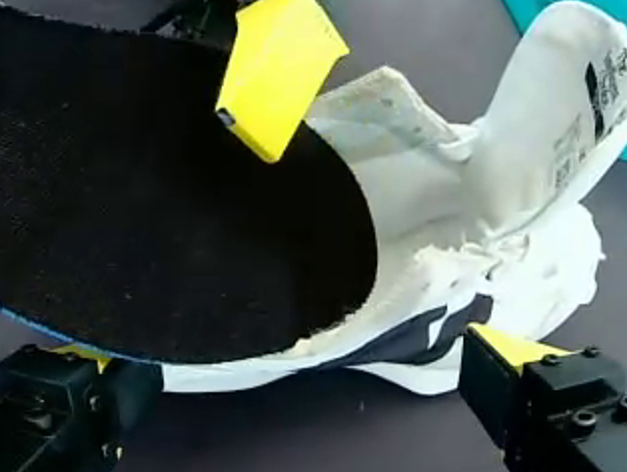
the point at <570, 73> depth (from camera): 12.1 centimeters.
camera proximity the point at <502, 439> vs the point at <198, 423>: The point at <502, 439>.
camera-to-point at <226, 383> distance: 17.4 centimeters.
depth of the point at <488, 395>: 9.5 centimeters.
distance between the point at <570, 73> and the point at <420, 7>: 32.3 centimeters.
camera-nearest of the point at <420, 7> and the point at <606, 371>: The point at <606, 371>.
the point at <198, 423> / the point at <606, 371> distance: 16.8 centimeters.
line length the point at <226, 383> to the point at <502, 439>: 12.1 centimeters.
